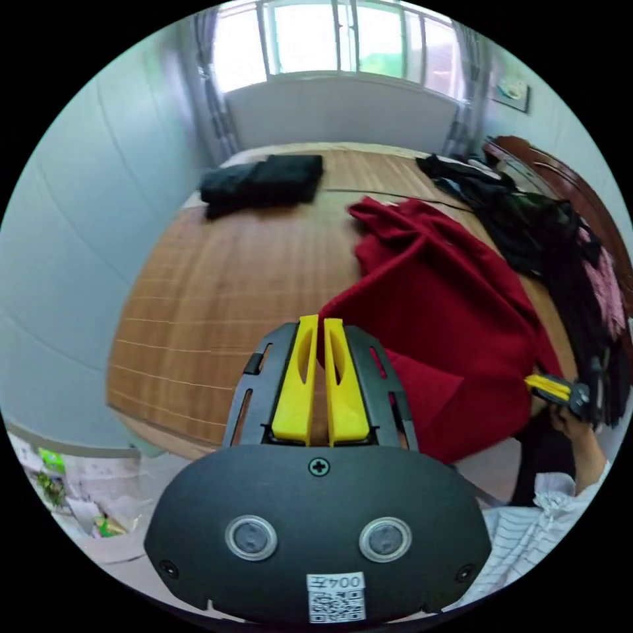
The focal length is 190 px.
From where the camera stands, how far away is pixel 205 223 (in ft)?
1.60

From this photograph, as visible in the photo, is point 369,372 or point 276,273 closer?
point 369,372

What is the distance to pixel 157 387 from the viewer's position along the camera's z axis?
0.27 metres

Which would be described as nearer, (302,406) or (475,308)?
(302,406)

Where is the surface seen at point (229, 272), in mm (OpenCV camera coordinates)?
(-205, -115, 388)

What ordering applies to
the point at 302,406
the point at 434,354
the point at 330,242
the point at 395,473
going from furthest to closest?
the point at 330,242, the point at 434,354, the point at 302,406, the point at 395,473

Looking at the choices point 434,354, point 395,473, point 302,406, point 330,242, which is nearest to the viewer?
point 395,473

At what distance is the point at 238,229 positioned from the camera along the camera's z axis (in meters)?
0.46

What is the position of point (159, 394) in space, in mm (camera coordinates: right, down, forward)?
(-310, 140, 267)

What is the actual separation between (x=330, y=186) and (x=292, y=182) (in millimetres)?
156

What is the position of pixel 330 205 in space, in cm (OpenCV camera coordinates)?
(3.3, -34.9, 48.9)

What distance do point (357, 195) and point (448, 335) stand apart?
49.8cm

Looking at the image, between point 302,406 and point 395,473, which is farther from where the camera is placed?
point 302,406

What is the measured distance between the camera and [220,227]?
0.47m

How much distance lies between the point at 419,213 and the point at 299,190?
362 millimetres

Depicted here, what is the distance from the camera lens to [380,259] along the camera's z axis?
361 millimetres

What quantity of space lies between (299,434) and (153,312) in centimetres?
48.9

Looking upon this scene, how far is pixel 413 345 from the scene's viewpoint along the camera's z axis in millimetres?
290

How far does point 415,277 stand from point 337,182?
479 mm

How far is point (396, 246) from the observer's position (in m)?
0.37

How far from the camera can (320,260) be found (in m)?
0.39

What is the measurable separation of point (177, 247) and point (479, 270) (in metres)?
0.85

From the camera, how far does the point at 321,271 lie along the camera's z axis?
379mm
